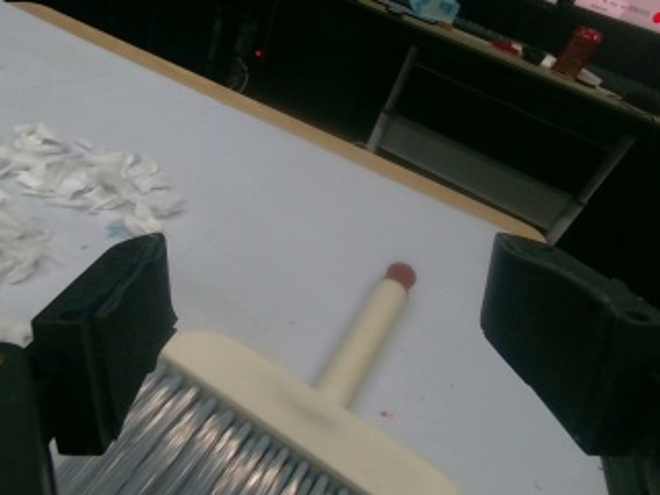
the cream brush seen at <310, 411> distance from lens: 23 centimetres
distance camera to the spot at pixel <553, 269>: 8 centimetres
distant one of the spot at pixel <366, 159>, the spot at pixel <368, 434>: the spot at pixel <366, 159>
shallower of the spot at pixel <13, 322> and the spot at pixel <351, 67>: the spot at pixel <13, 322>
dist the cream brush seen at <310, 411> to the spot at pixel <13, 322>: 15 centimetres
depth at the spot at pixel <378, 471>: 22 centimetres
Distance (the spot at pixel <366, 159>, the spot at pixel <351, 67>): 131 centimetres
